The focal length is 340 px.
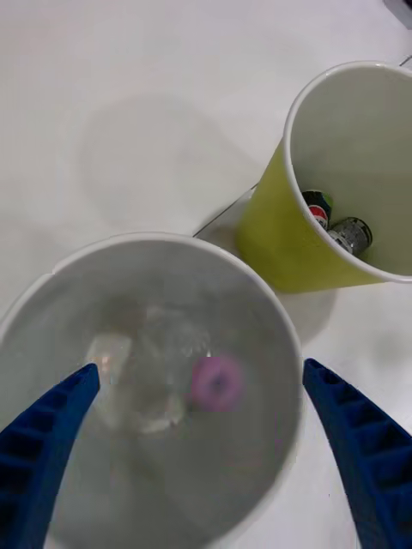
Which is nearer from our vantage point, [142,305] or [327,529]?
[142,305]

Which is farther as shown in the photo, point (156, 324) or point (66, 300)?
point (156, 324)

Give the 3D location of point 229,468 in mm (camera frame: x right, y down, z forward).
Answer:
(20, 154, 269)

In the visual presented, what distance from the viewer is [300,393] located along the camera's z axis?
0.238 meters

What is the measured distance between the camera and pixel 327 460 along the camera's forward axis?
45.1 centimetres

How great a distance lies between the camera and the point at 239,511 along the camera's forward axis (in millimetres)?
219

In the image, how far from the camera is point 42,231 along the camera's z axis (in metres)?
0.435

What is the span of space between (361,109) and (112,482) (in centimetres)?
41.5

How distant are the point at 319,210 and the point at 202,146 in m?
0.199

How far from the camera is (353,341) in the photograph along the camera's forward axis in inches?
19.38

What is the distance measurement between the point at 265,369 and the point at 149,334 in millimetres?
159

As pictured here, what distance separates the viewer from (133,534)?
223 mm

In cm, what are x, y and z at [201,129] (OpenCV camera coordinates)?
(-0.5, -22.1, 50.5)

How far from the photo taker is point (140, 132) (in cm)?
48.6

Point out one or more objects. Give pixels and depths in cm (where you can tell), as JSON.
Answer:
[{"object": "plastic bottle", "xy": [194, 382], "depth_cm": 37.8}, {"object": "can", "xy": [338, 228]}]

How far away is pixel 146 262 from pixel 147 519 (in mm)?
190

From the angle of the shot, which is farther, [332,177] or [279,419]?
[332,177]

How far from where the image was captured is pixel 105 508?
0.798ft
